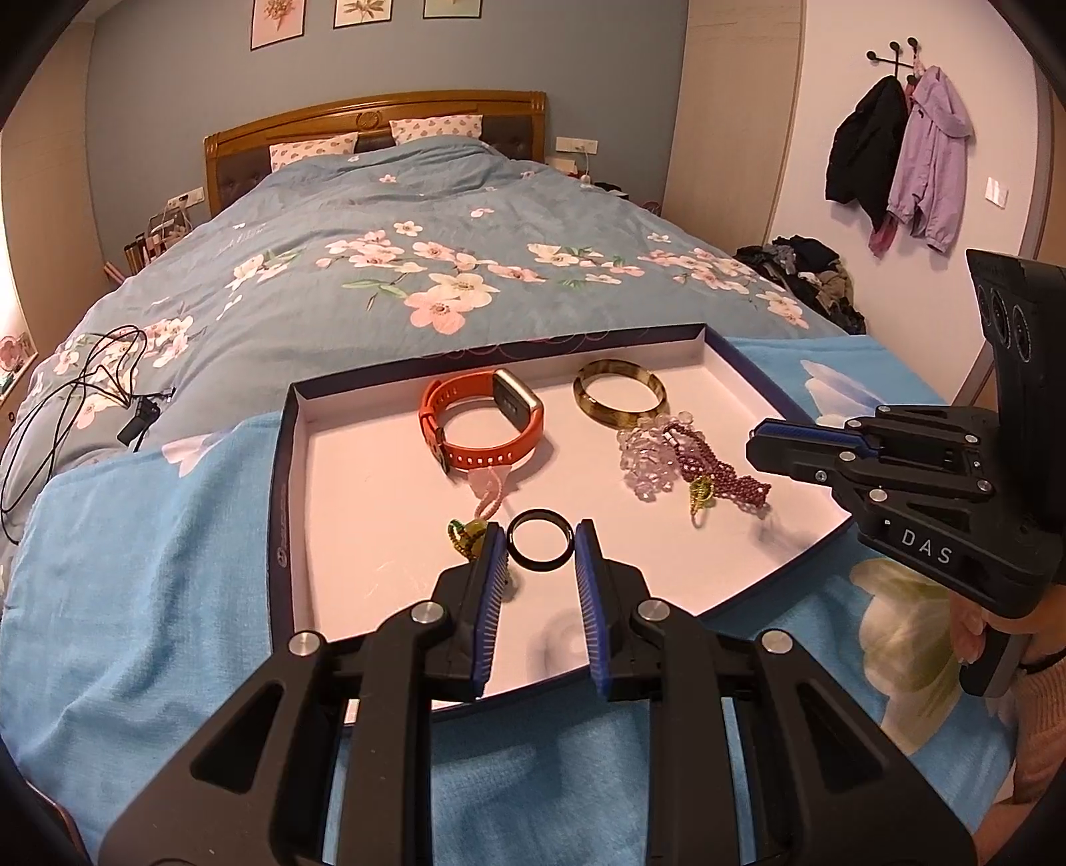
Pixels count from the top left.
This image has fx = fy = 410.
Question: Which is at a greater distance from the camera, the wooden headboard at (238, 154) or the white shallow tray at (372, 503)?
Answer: It would be the wooden headboard.

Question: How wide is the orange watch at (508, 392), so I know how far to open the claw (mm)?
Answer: It measures about 64 millimetres.

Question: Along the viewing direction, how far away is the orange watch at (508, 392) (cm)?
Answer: Approximately 22.9 centimetres.

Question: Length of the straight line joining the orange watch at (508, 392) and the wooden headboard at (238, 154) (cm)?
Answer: About 222.9 centimetres.

